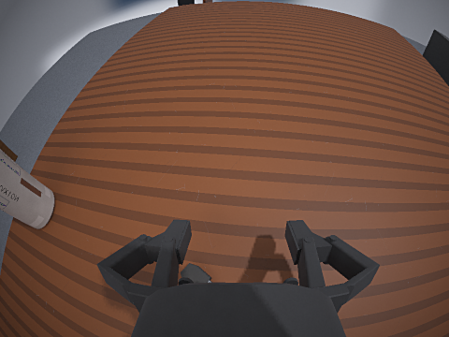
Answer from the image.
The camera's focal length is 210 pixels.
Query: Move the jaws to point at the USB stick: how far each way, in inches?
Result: left: 1.2 in / down: 1.6 in
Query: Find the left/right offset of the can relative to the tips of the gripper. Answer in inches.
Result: left: 8.5 in
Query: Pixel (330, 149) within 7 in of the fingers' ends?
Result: yes
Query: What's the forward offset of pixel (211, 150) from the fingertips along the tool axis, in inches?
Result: 3.6 in
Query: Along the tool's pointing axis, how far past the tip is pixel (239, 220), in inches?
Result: 1.4 in
